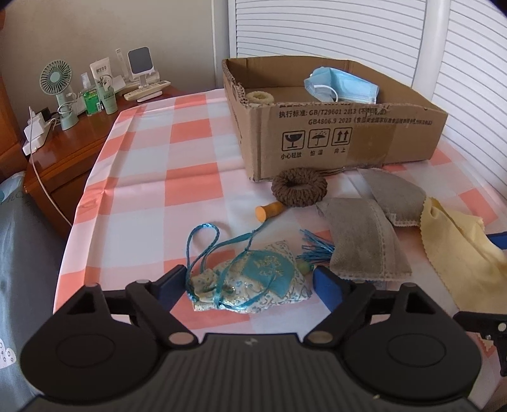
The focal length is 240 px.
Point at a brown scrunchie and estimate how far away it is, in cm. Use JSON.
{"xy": [299, 187], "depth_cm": 20.9}
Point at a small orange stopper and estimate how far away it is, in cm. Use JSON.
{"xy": [268, 212], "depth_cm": 18.7}
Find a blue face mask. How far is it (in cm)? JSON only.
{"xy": [342, 86], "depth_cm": 30.9}
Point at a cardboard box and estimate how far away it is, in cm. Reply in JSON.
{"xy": [333, 133], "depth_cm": 19.3}
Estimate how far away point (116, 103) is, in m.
0.559
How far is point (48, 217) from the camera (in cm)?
41.5
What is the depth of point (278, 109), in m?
0.167
